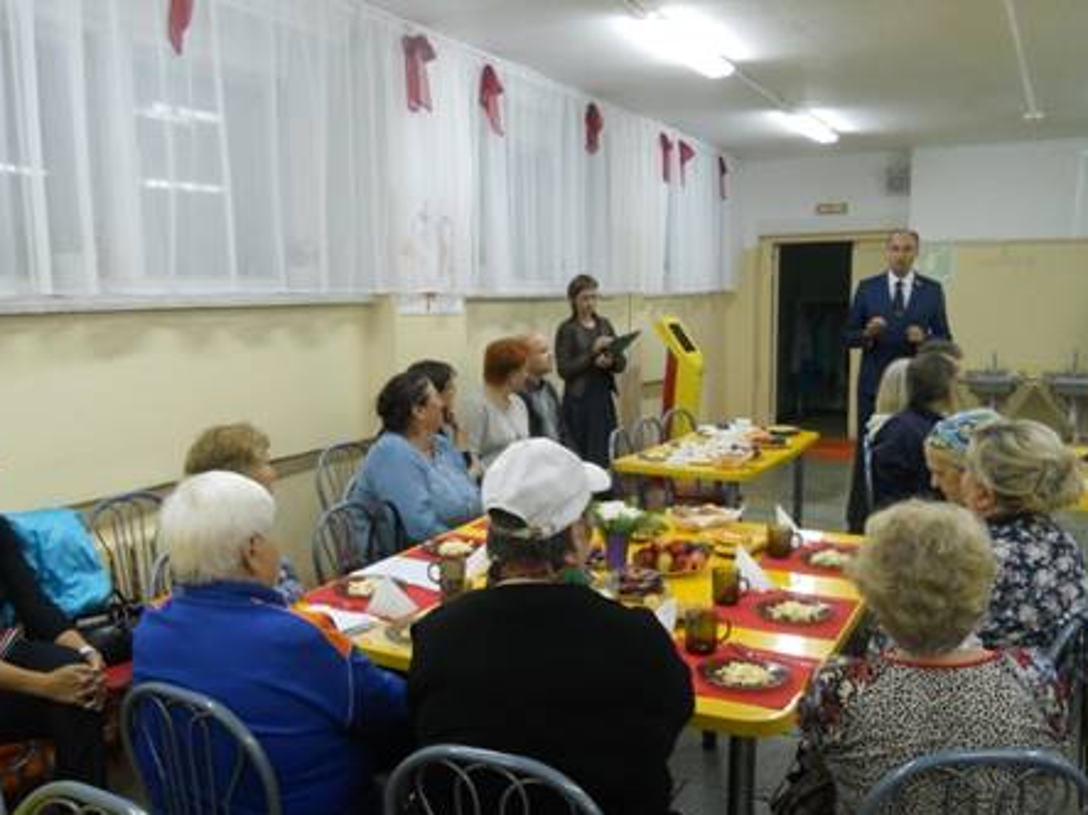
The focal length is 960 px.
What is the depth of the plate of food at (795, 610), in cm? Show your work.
Endpoints: (761, 608), (831, 614)
Actual span ≈ 16.6 cm
Apparent span = √((831 - 761)² + (614 - 608)²) = 70 px
Distance from the camera = focal length × actual span / apparent span = 960 × 16.6 / 70 = 227.7 cm
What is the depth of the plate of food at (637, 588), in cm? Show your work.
Endpoints: (615, 585), (665, 585)
Actual span ≈ 12.4 cm
Apparent span = 665 - 615 = 50 px
Distance from the camera = focal length × actual span / apparent span = 960 × 12.4 / 50 = 238.1 cm
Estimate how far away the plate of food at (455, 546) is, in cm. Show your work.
Endpoints: (419, 546), (483, 544)
Actual span ≈ 19.3 cm
Apparent span = √((483 - 419)² + (546 - 544)²) = 64 px
Distance from the camera = focal length × actual span / apparent span = 960 × 19.3 / 64 = 289.5 cm
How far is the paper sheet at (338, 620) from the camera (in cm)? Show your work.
Endpoints: (305, 609), (375, 624)
Actual span ≈ 17.2 cm
Apparent span = √((375 - 305)² + (624 - 609)²) = 72 px
Distance from the camera = focal length × actual span / apparent span = 960 × 17.2 / 72 = 229.3 cm
